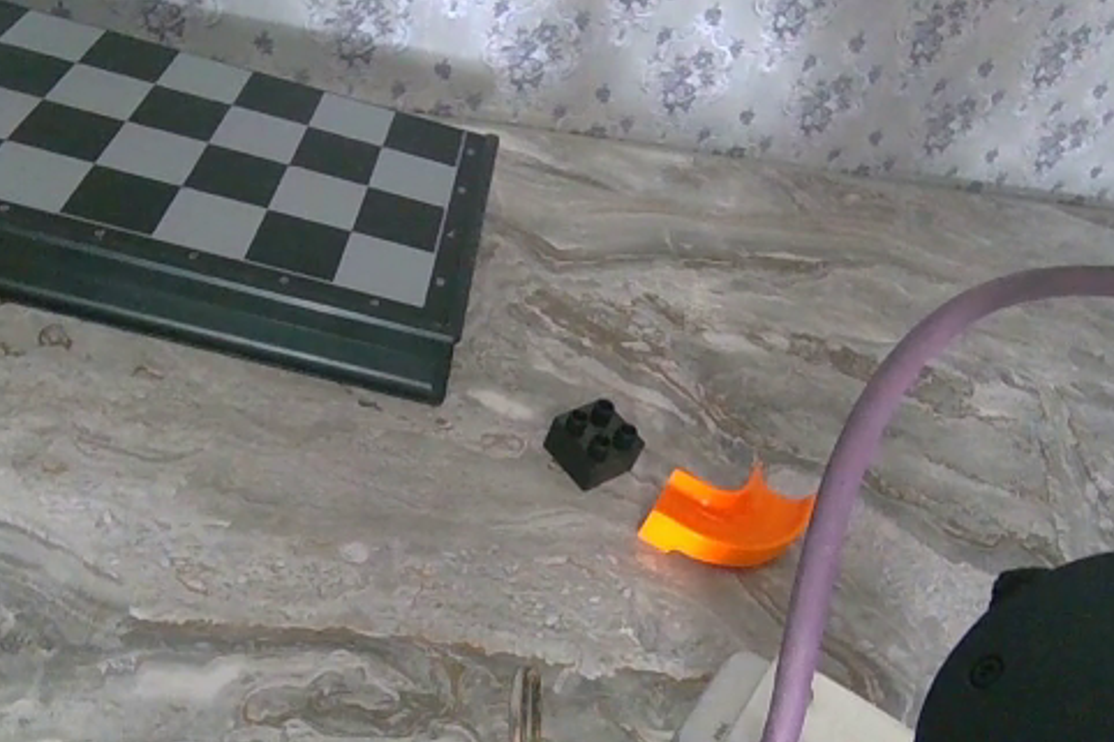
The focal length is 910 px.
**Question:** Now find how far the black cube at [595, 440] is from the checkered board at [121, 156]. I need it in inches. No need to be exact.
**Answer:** around 10 in

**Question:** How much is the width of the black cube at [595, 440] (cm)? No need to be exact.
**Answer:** around 4 cm

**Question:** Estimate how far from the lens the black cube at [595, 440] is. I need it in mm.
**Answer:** around 400 mm

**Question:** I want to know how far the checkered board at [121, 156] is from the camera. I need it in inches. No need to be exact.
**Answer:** around 16 in

